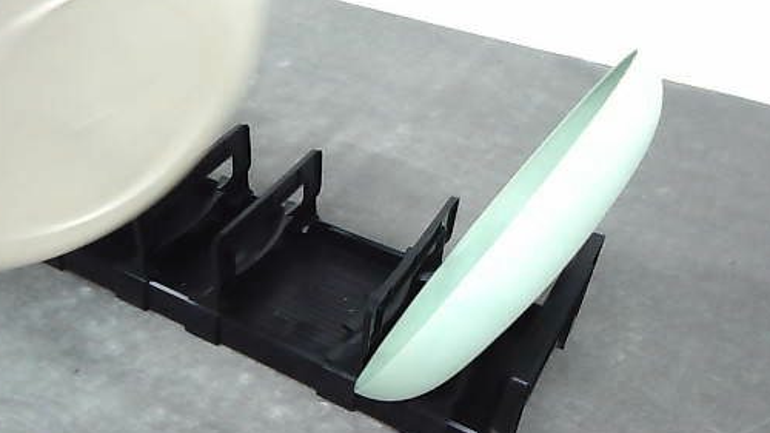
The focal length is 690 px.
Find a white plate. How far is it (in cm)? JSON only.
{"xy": [539, 221], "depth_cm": 23.7}
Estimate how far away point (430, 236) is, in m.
0.37
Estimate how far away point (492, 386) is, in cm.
35.5
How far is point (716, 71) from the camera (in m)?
0.62
